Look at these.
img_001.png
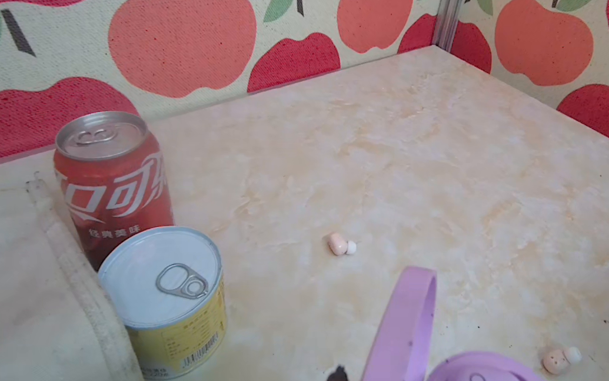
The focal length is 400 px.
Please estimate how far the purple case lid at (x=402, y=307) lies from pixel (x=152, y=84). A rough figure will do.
About 20 in

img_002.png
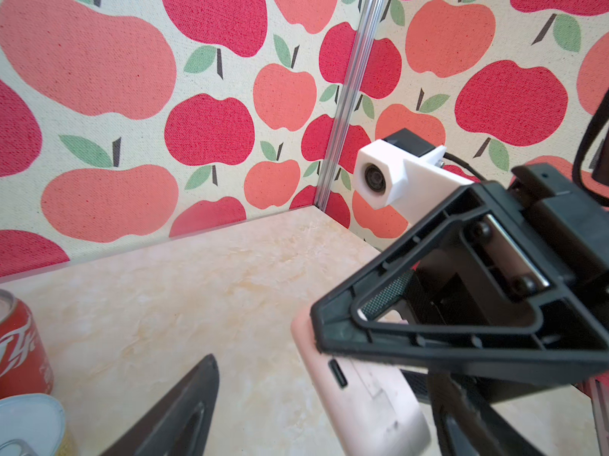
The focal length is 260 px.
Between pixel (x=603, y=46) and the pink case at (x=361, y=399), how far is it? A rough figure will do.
About 25 in

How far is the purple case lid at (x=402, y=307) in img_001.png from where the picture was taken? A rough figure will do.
About 4 in

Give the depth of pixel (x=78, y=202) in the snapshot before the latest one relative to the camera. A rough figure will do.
About 11 in

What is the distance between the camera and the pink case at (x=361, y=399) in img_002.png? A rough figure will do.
About 4 in

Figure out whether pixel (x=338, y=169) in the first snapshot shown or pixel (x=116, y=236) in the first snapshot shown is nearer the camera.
Pixel (x=116, y=236) in the first snapshot shown

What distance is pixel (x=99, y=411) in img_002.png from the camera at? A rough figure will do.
About 11 in

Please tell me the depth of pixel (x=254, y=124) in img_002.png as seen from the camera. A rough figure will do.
About 23 in

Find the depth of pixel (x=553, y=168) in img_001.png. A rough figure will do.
About 19 in

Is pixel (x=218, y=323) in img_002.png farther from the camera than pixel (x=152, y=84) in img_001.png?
No

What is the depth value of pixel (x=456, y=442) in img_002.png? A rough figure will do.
About 3 in

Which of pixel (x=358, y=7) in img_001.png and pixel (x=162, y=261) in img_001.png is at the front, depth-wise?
Pixel (x=162, y=261) in img_001.png

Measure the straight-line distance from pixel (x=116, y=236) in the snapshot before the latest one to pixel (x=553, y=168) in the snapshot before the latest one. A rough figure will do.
About 20 in

